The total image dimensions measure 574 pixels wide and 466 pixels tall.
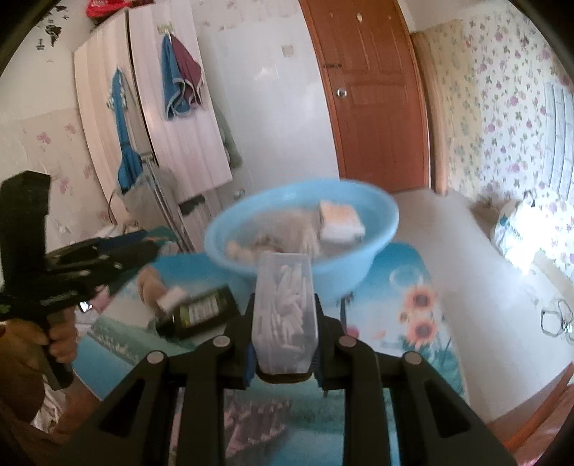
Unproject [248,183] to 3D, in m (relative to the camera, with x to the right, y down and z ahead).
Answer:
(-0.273, -0.443, 1.623)

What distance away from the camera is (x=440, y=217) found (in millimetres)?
1266

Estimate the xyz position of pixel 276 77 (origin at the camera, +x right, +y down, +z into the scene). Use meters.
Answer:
(-0.050, -1.136, 1.221)

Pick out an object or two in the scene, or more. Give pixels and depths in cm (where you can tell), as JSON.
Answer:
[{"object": "pale block", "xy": [341, 222], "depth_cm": 22.2}, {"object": "white cap", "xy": [174, 299], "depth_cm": 29.0}, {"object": "white bag", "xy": [509, 226]}, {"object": "brown door", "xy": [370, 93], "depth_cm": 128.1}, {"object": "basin", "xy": [380, 212], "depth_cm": 26.7}, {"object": "picture-printed table", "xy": [413, 287], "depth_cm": 24.7}]

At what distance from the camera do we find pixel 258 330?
90mm

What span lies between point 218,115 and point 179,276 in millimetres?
1335

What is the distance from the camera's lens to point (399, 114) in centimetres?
135.6

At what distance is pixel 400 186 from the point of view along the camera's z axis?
1.680 metres

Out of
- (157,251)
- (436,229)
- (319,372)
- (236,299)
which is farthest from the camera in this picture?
(436,229)

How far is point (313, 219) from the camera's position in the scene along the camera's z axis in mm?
226

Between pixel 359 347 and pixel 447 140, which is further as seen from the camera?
pixel 447 140

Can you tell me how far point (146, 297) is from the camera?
296 millimetres

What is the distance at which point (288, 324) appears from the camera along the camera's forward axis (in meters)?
0.091

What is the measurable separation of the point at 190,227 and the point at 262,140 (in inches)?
32.66

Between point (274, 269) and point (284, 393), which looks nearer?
point (274, 269)

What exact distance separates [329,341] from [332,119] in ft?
5.406

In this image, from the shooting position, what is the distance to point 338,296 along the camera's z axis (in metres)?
0.252

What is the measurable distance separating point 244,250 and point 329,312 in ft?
0.406
